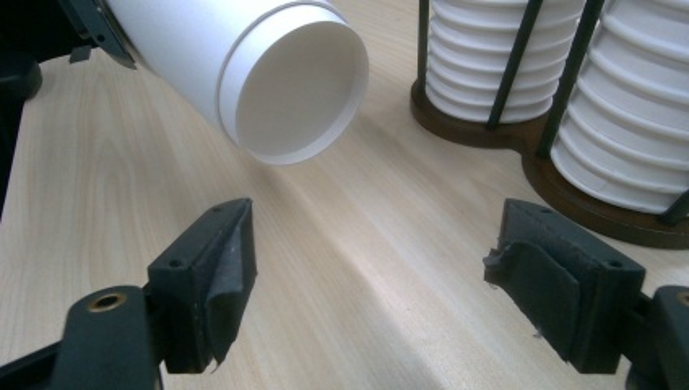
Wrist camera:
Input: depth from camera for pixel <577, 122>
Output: About 17.1 centimetres
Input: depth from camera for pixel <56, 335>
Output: About 16.1 centimetres
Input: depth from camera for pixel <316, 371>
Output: About 14.1 centimetres
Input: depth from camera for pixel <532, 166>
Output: About 20.2 centimetres
